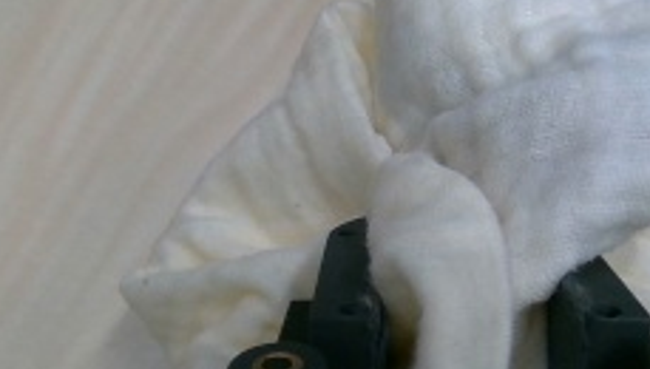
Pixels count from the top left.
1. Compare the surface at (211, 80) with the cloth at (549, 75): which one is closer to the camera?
cloth at (549, 75)
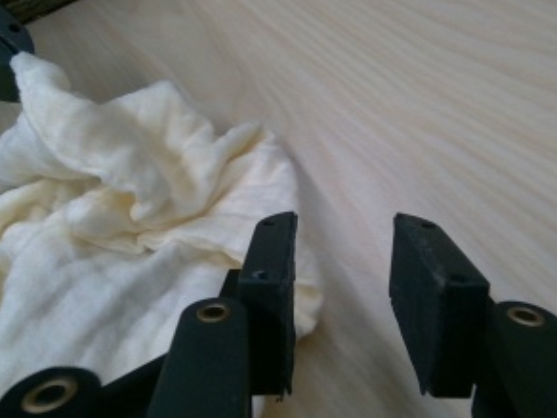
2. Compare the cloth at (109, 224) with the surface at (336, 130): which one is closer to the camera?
cloth at (109, 224)
